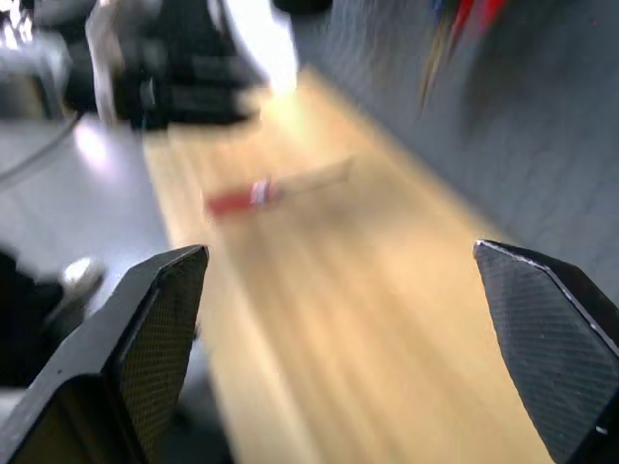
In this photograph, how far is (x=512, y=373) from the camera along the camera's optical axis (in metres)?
0.086

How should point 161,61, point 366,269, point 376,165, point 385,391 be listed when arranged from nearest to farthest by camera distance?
1. point 161,61
2. point 385,391
3. point 366,269
4. point 376,165

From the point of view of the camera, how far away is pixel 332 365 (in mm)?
318

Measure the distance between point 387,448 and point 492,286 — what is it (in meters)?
0.226

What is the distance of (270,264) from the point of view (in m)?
0.395

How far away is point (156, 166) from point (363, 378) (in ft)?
1.321

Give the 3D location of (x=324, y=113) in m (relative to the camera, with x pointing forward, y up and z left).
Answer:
(0.544, 0.166, -0.021)

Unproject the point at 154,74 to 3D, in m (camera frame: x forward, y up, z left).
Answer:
(0.244, 0.099, 0.098)

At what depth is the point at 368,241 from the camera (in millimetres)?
389

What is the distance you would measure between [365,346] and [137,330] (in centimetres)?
28.0

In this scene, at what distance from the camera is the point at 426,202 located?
40.9 cm

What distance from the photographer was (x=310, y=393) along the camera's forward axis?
0.308 m

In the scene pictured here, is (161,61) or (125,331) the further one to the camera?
(161,61)

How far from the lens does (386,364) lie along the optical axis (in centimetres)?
31.0

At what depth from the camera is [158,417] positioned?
69 mm

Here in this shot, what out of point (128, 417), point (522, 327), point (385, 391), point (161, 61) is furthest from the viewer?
point (385, 391)

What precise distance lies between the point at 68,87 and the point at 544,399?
28.7 cm

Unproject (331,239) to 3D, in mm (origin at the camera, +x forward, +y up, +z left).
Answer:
(399, -7, -22)

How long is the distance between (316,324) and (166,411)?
277 mm

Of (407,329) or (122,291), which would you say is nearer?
(122,291)

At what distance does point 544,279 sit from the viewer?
0.074 metres

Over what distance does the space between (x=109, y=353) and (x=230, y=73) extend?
0.239 meters

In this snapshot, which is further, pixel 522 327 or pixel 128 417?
pixel 522 327
